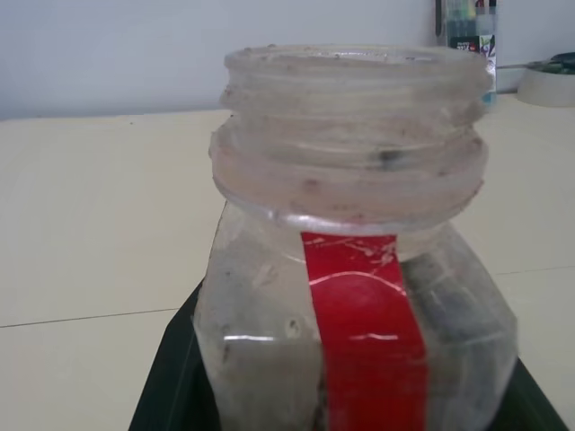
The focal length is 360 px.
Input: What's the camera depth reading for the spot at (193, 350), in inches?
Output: Approx. 2.6 inches.
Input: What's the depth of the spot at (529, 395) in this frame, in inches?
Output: Approx. 2.6 inches.
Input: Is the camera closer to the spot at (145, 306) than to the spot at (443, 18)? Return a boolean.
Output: True
